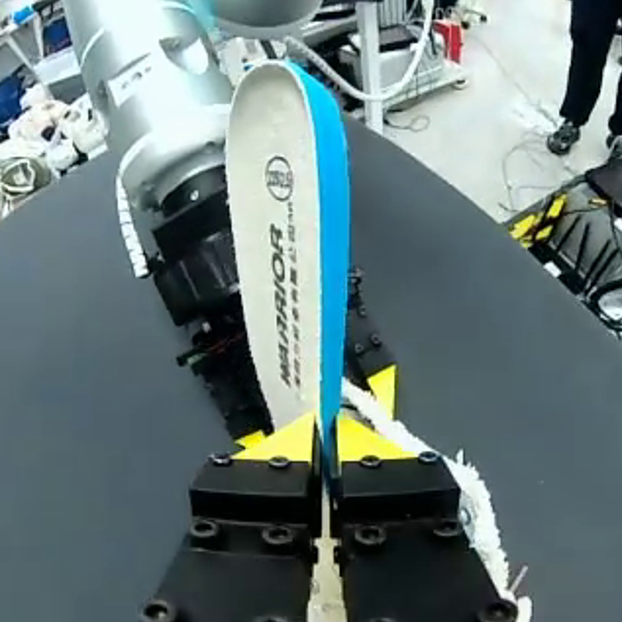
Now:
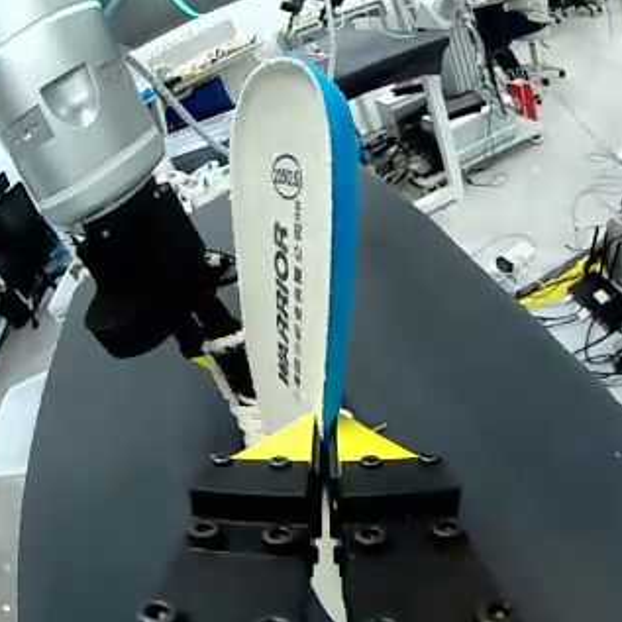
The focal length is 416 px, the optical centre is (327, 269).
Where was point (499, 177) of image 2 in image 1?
[420, 121]
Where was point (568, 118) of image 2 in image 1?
[491, 66]
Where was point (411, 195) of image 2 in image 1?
hidden
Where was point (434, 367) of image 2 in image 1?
[574, 476]
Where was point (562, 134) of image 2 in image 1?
[485, 82]
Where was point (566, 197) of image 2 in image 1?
[495, 151]
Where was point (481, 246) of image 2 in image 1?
hidden
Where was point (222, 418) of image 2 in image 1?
hidden
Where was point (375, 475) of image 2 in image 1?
on the gripper
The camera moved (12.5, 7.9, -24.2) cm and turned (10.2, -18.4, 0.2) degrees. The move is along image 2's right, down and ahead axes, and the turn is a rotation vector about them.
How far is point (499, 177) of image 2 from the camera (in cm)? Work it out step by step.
Same point in image 1: (420, 121)
Lens distortion: too large to triangulate
Depth: about 185.3 cm
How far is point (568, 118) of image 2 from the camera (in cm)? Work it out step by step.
Same point in image 1: (491, 66)
Lens distortion: too large to triangulate
Depth: about 202.6 cm
